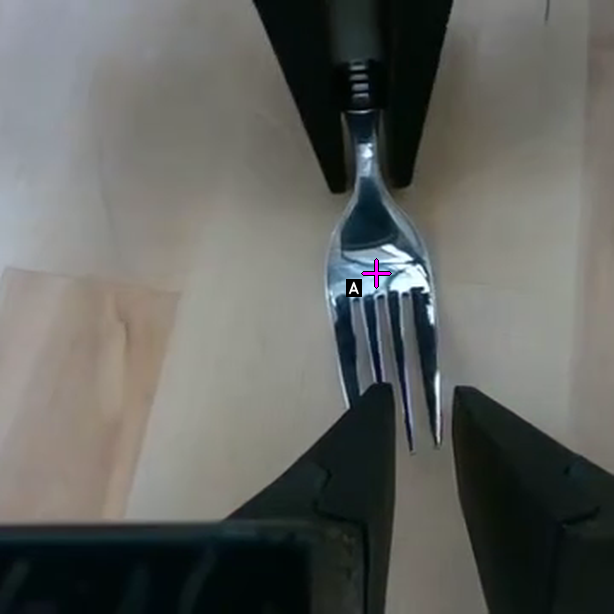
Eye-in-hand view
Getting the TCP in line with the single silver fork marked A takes 1.0 cm left and 2.2 cm up.
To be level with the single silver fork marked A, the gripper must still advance 1.9 cm.
